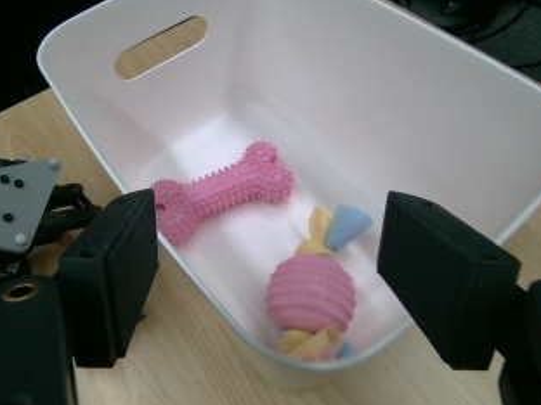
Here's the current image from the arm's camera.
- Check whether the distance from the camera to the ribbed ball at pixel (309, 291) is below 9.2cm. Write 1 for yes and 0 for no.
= 0
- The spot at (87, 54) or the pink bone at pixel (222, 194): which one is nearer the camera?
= spot at (87, 54)
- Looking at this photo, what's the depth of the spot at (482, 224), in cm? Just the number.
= 23.2
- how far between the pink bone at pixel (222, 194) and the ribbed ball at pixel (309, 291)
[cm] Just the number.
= 11.1
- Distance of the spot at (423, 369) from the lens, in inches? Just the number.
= 10.2
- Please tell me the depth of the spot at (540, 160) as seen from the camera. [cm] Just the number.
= 18.7
